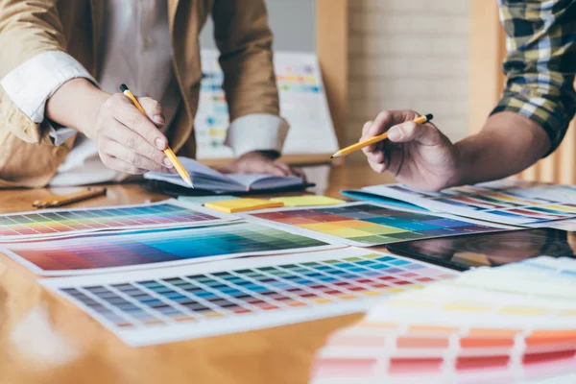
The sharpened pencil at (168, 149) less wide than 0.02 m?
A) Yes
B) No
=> A
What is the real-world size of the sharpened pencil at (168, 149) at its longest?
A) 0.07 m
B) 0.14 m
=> B
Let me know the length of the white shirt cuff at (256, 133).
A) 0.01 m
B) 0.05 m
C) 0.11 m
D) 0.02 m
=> C
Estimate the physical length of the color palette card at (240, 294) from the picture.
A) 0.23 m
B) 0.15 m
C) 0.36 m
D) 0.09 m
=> C
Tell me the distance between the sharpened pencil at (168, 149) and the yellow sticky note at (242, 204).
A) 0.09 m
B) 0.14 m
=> B
